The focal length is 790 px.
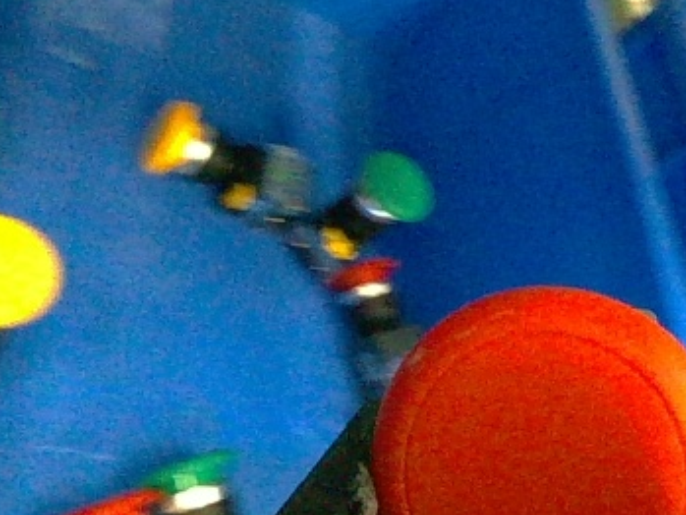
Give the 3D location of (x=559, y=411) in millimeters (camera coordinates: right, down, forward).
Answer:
(20, 15, 72)

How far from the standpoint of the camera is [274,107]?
0.44 meters

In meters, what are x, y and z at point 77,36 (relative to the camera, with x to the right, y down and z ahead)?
(-0.123, -0.104, 0.389)

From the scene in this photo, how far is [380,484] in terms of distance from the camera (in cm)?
7.7

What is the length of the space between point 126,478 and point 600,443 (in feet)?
0.83

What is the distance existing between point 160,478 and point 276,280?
4.77 inches

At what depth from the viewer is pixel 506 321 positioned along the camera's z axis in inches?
2.96

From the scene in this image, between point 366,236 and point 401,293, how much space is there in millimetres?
37

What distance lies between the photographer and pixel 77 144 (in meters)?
0.36

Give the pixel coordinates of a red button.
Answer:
[557,451]

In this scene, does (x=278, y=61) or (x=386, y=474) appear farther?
(x=278, y=61)

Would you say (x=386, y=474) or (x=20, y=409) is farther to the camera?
(x=20, y=409)

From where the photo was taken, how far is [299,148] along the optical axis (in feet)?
1.45

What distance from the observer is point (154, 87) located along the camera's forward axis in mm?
400

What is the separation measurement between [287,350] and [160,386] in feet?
0.22

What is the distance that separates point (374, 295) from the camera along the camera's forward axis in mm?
386

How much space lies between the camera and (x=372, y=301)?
1.266 ft

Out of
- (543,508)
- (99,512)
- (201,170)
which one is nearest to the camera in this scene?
(543,508)
